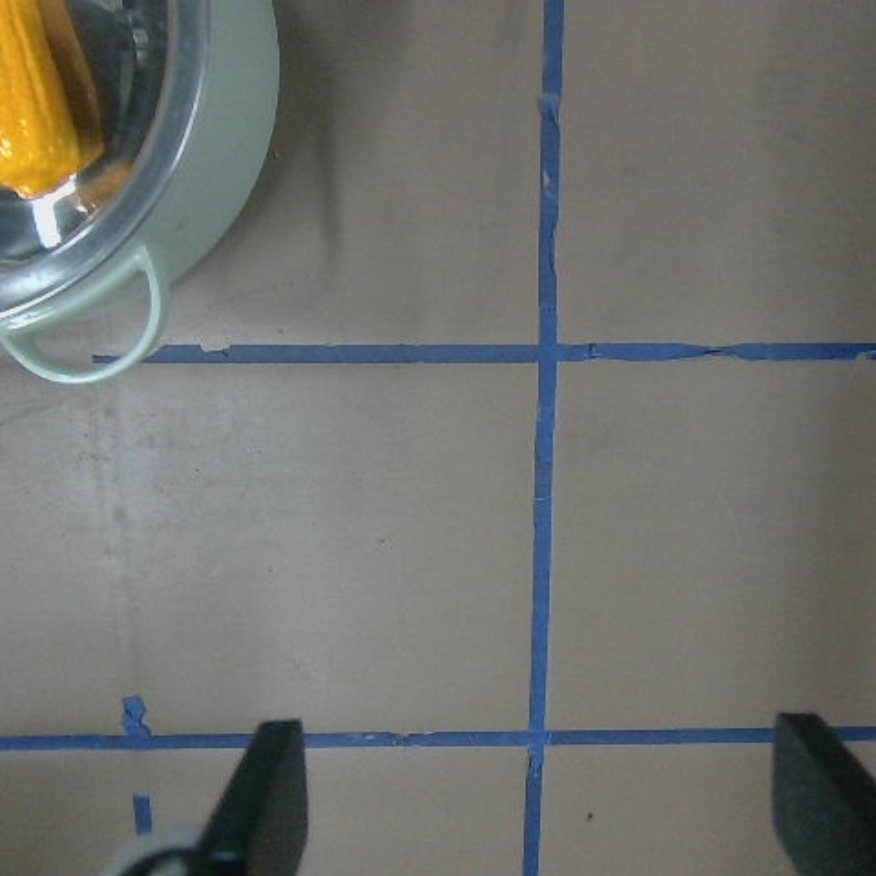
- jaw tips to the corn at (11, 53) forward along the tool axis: 20.4 cm.
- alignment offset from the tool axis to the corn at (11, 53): 20.2 cm to the left and 19.9 cm up.
